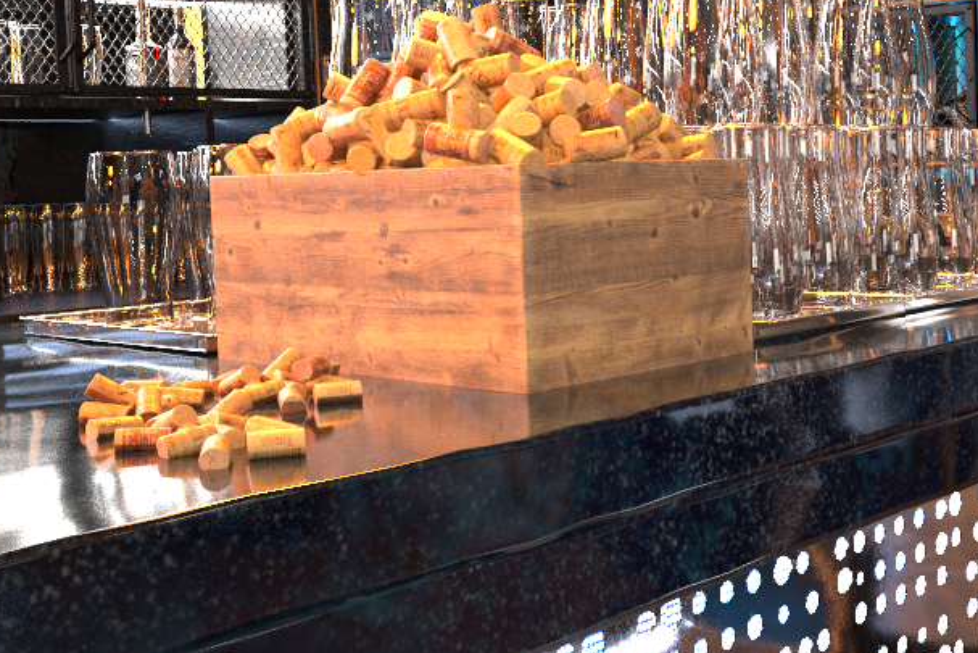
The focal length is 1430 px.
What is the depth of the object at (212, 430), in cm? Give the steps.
Endpoints: (82, 432), (362, 394)
Real size ≈ 20.5 cm
Size in the image = √((362 − 82)² + (432 − 394)²) = 283 px
Depth = focal length × real size ÷ size in the image = 1430 × 20.5 ÷ 283 = 103.6 cm
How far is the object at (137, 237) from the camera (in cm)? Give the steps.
Endpoints: (126, 152), (135, 304)
Real size ≈ 18.1 cm
Size in the image = √((135 − 126)² + (304 − 152)²) = 152 px
Depth = focal length × real size ÷ size in the image = 1430 × 18.1 ÷ 152 = 170.3 cm
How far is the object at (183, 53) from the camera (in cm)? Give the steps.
Endpoints: (177, 8), (183, 88)
Real size ≈ 24.1 cm
Size in the image = √((183 − 177)² + (88 − 8)²) = 80 px
Depth = focal length × real size ÷ size in the image = 1430 × 24.1 ÷ 80 = 430.8 cm
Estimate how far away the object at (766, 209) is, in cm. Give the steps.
Endpoints: (756, 124), (776, 318)
Real size ≈ 20.0 cm
Size in the image = √((776 − 756)² + (318 − 124)²) = 195 px
Depth = focal length × real size ÷ size in the image = 1430 × 20.0 ÷ 195 = 146.7 cm
